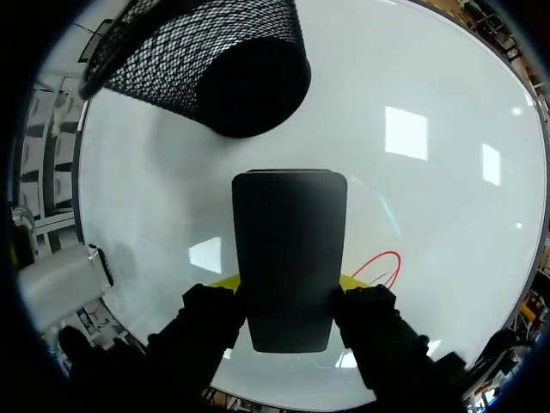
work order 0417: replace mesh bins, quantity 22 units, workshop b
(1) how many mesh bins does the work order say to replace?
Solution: 22 units
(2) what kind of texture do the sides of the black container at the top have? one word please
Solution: mesh
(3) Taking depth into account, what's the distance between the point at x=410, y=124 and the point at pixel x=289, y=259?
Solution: 4.3 in
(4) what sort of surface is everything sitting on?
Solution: a glossy white tabletop
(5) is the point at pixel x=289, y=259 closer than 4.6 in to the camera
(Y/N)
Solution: Y
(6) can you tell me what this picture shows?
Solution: a fisheye view from a gripper shows a dark, smooth block-like object held between its jaws over a shiny white surface, with a black mesh container nearby.
